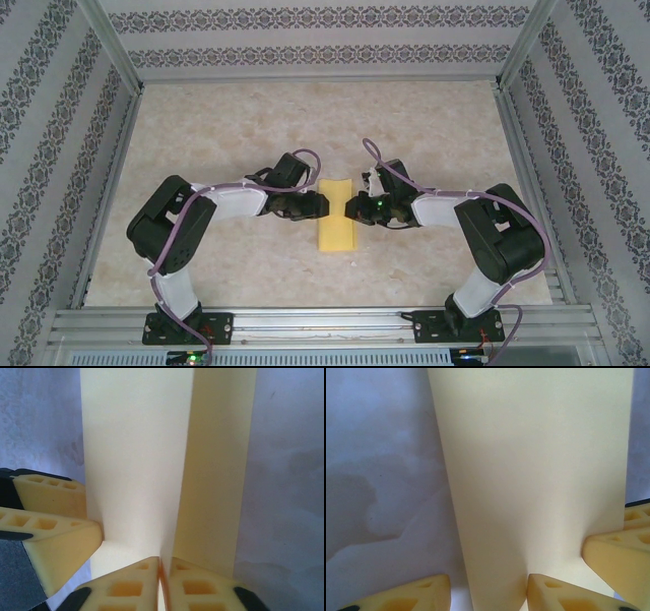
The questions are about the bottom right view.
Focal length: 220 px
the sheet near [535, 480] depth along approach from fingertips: 0.022 m
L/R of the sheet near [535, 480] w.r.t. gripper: right
